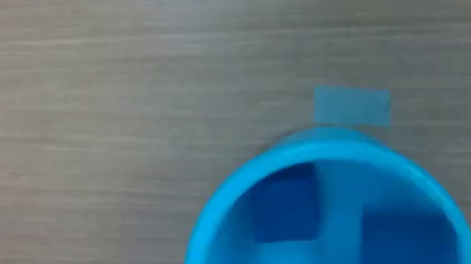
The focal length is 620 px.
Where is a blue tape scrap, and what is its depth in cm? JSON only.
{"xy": [345, 105], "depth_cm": 27.3}
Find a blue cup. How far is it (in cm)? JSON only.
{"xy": [328, 213], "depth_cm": 27.6}
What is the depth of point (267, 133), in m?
0.276
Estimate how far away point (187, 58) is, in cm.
27.2
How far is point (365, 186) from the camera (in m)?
0.271
